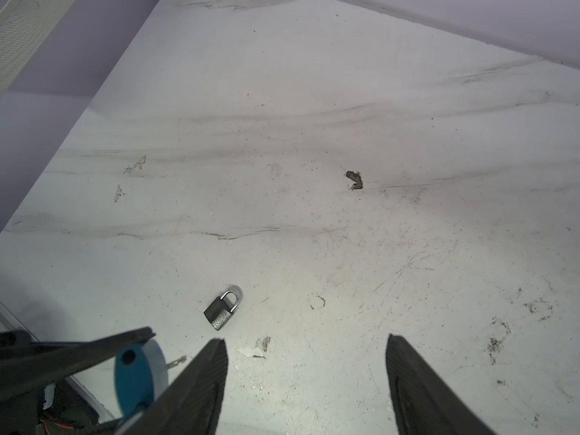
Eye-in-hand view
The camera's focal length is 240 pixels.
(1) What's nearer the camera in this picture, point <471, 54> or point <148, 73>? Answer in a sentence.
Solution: Point <471, 54> is closer.
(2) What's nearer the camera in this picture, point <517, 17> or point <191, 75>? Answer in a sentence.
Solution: Point <517, 17> is closer.
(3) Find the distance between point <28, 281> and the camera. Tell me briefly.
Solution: Close to 17.1 in.
